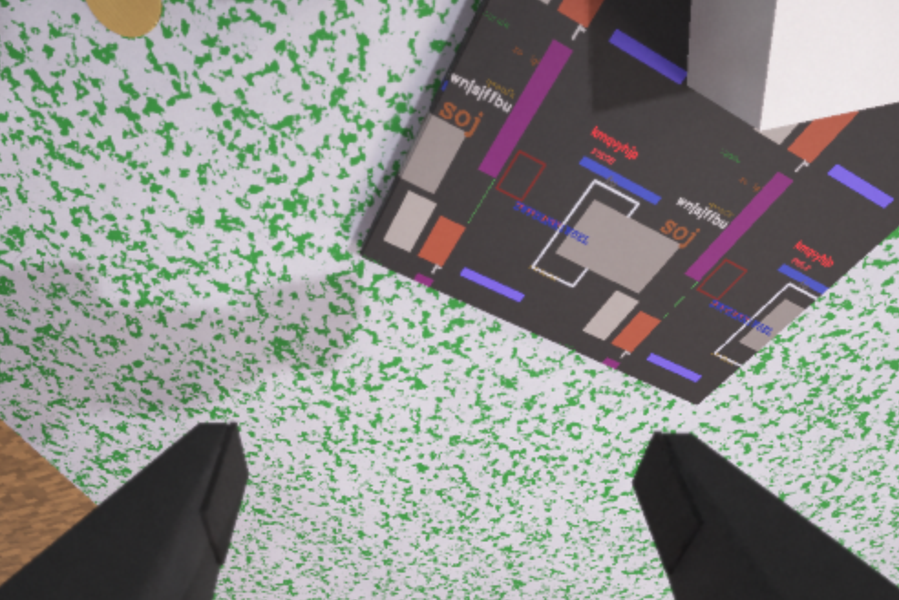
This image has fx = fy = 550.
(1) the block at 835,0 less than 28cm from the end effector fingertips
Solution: Yes.
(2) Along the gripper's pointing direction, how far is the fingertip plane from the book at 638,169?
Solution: About 11cm.
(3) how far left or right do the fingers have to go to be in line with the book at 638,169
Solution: 7cm to the right.
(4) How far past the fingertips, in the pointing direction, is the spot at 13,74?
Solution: About 13cm.
